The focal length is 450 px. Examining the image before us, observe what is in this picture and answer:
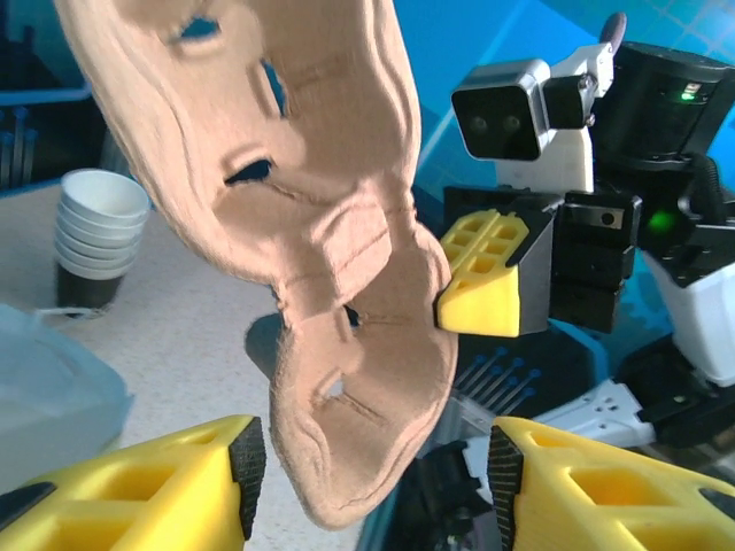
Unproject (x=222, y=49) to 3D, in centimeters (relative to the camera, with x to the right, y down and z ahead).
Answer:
(-4.5, -7.0, 13.9)

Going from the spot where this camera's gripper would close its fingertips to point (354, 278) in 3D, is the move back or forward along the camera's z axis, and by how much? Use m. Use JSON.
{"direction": "forward", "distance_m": 0.051}

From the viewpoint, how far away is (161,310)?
665mm

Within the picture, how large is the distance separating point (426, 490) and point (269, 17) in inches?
20.52

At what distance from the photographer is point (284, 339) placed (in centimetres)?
13.2

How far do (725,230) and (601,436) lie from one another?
0.27 metres

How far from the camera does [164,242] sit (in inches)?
30.64

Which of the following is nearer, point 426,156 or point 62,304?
point 62,304

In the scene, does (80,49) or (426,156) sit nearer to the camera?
(80,49)

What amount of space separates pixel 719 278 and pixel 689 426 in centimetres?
18.9

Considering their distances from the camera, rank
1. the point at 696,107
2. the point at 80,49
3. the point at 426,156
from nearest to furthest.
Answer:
the point at 80,49, the point at 696,107, the point at 426,156

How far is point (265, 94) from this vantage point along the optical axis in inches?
6.01

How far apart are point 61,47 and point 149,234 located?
0.30 m

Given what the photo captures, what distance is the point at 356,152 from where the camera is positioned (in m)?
0.16

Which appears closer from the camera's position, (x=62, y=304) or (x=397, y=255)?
(x=397, y=255)

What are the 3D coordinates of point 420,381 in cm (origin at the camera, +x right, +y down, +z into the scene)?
(2.4, 4.9, 20.3)

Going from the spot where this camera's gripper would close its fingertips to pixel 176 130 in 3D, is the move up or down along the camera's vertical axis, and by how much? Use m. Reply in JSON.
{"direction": "up", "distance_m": 0.069}

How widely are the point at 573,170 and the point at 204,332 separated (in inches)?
23.16

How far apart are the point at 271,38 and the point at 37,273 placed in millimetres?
625

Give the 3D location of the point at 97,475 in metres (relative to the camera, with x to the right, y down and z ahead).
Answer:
(-0.040, 0.030, 0.065)

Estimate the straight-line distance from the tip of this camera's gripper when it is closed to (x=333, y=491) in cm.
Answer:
8.5

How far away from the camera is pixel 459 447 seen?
21.10 inches

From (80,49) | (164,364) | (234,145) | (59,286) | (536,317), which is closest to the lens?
(80,49)

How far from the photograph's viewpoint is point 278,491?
545 mm

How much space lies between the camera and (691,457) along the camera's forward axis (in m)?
0.48

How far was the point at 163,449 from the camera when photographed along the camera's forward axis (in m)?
0.07

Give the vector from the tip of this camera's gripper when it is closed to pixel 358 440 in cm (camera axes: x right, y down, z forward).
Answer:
(-0.5, 3.5, 9.5)
